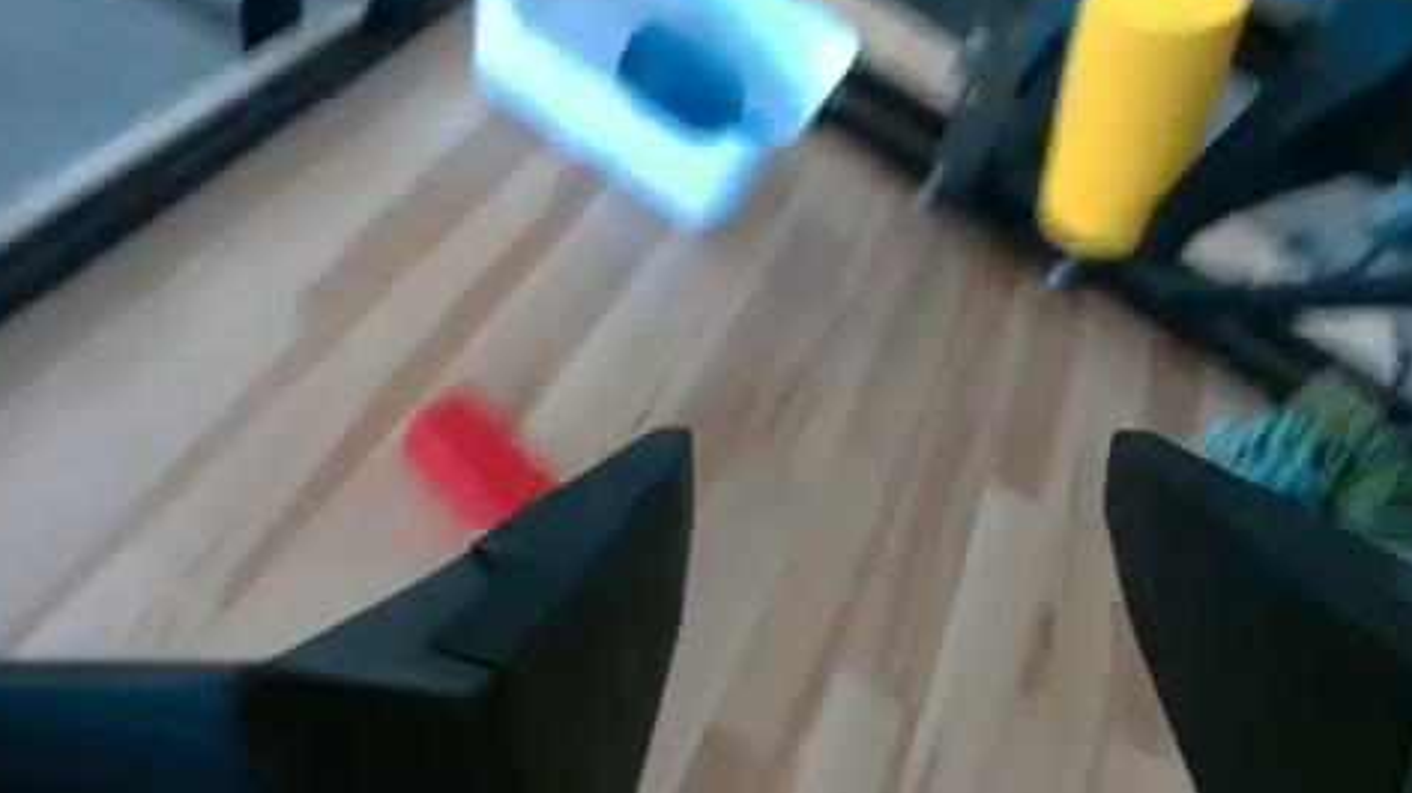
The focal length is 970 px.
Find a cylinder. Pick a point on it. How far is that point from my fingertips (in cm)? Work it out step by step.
Where the fingertips would meet: pixel (918, 480), depth ≈ 11.0 cm
Cylinder: pixel (1141, 49), depth ≈ 18.4 cm
Forward = object depth − fingertip depth = 18.4 − 11.0 = 7.4 cm
Right of the fingertips ≈ 4.9 cm
Down from the fingertips ≈ -6.9 cm
Distance = √(forward² + right² + down²) = √(7.4² + 4.9² + (-6.9)²) = 11.2 cm
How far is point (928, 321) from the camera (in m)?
0.602
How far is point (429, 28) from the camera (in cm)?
57.5
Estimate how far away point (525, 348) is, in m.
0.472
